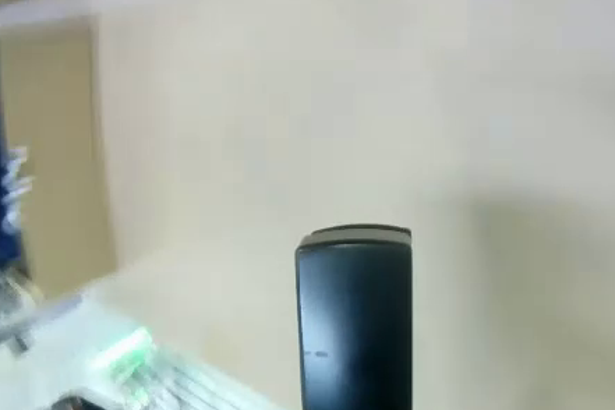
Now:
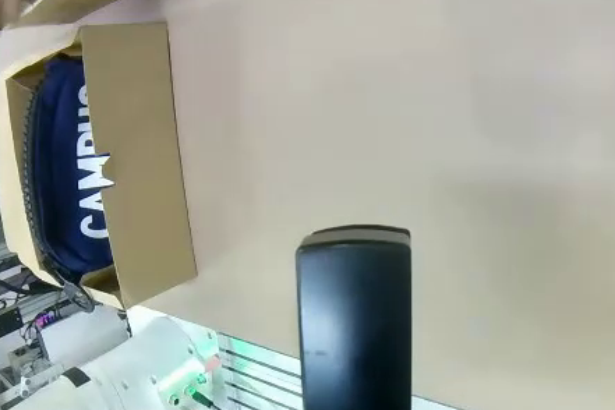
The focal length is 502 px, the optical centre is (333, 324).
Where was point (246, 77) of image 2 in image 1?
[158, 79]
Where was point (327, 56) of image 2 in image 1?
[231, 66]
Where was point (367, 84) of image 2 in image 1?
[267, 103]
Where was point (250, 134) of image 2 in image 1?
[161, 139]
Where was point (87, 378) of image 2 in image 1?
[30, 347]
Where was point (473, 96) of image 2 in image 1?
[374, 131]
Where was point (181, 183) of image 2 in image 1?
[104, 177]
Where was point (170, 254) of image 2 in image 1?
[90, 249]
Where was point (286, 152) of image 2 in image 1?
[192, 164]
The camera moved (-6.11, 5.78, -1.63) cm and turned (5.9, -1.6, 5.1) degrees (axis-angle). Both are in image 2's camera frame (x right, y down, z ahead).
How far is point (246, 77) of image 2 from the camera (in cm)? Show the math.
In image 1: (158, 79)
Lens distortion: too large to triangulate
Estimated depth ≈ 34.3 cm
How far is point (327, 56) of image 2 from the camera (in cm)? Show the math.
In image 1: (231, 66)
Lens distortion: too large to triangulate
Estimated depth ≈ 30.0 cm
